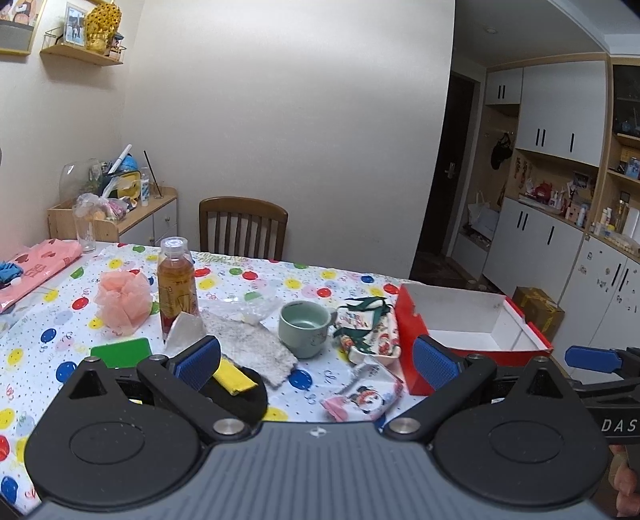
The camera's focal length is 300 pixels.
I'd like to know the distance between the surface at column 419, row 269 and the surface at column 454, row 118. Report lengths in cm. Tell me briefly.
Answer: Estimated: 172.7 cm.
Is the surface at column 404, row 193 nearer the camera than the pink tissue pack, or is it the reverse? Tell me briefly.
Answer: The pink tissue pack is closer.
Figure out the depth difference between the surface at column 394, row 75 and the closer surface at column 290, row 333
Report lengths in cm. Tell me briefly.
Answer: Estimated 73.6 cm.
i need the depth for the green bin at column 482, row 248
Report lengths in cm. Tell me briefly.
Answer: I can't see the green bin here.
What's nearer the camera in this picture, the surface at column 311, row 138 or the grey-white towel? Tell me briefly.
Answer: The grey-white towel, I think.
